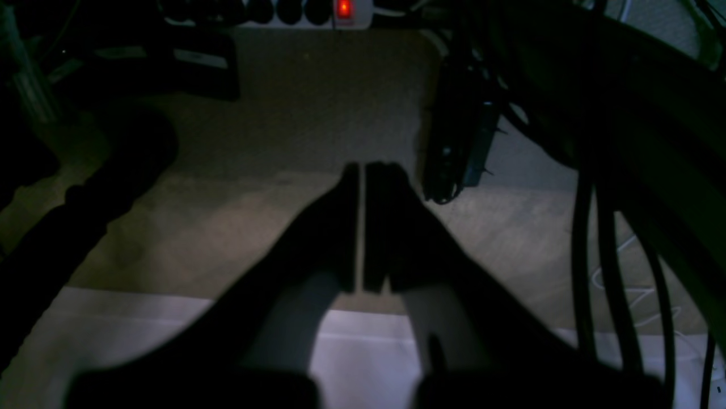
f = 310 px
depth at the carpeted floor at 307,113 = 42 cm
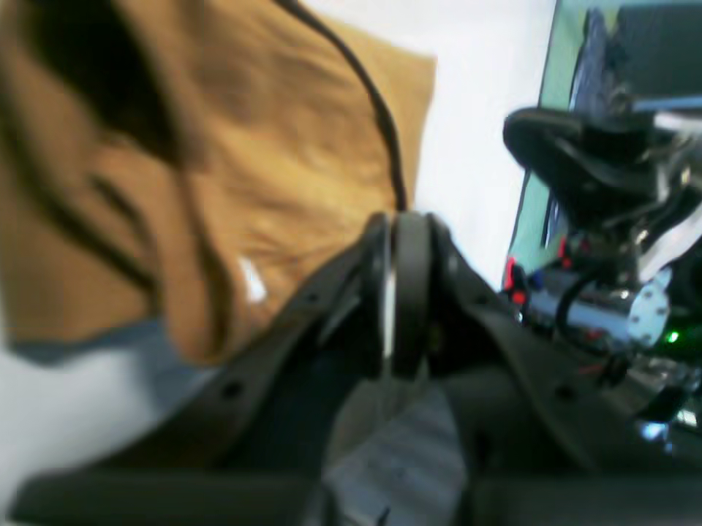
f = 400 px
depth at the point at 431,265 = 10 cm
